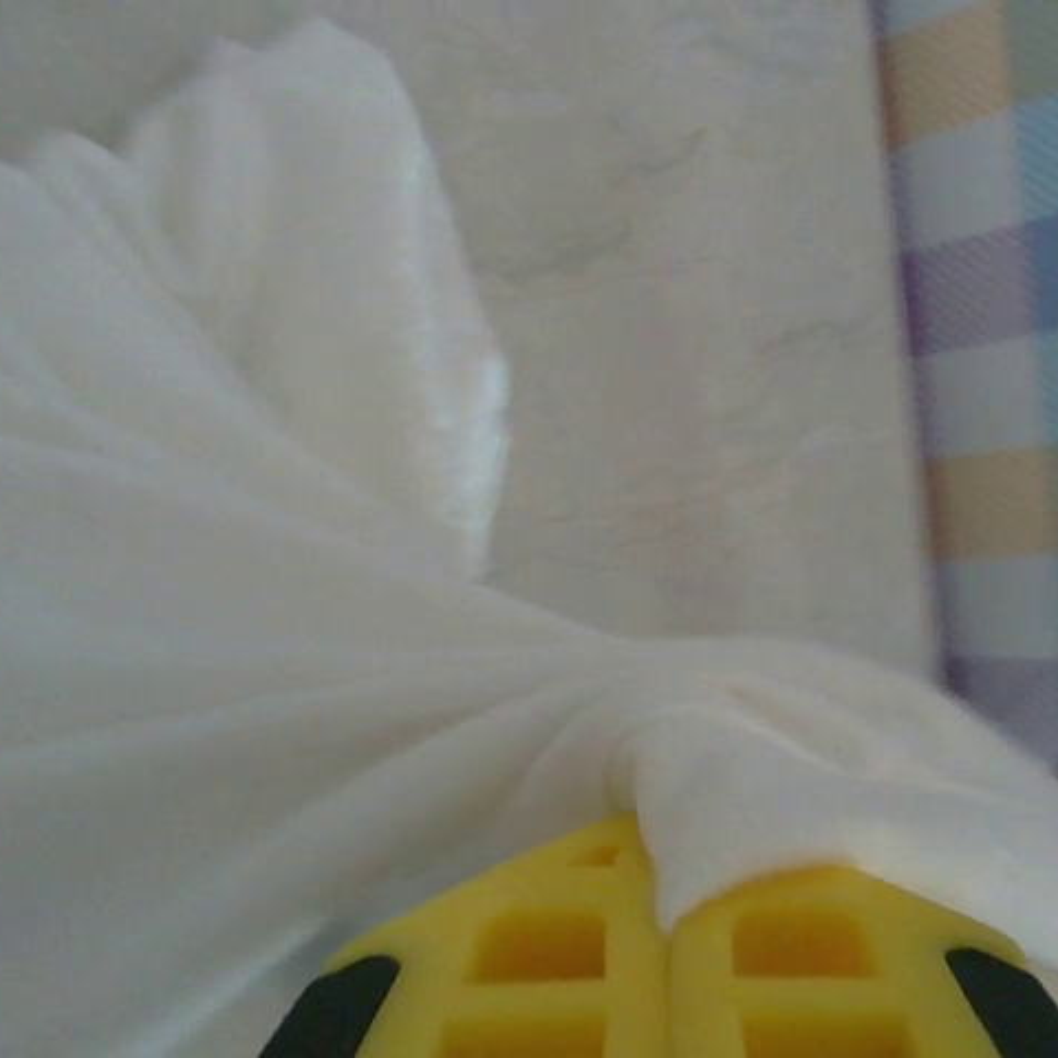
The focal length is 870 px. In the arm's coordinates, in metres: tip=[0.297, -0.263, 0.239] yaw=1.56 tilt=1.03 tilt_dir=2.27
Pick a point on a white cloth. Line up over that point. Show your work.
White cloth: pixel (139, 799)
Going straight down, the gripper lands at: (58, 745)
Error right in the image ≈ 0.017 m
Error up in the image ≈ -0.014 m
Image right, in the arm's axes = (cos(yaw), sin(yaw)) = (cos(1.56), sin(1.56)) = (0.011, 1.000)
Image up, in the arm's axes = (-sin(yaw), cos(yaw)) = (-1.000, 0.011)
Move = error right · image right + error up · image up = 0.017 · (0.011, 1.000) + (-0.014) · (-1.000, 0.011) = (0.014, 0.017) m
New position = tip + move = (0.297, -0.263) + (0.014, 0.017) = (0.311, -0.246) m
Distance to move = √(0.014² + 0.017²) = 0.022 m
Lined up before the move (within 0.02 m)? 0.022 ≥ 0.02, so no
